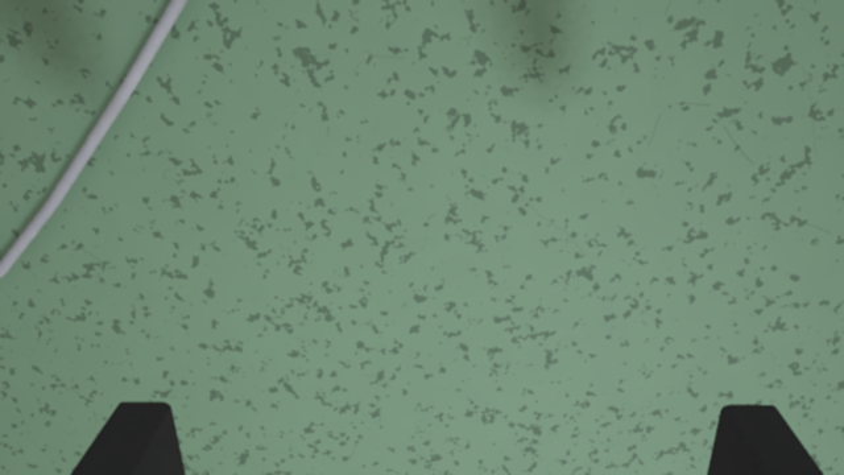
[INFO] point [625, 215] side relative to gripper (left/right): Right.
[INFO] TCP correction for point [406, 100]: Left by 1.1 cm, then up by 4.9 cm.
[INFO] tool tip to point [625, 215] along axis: 9.1 cm.
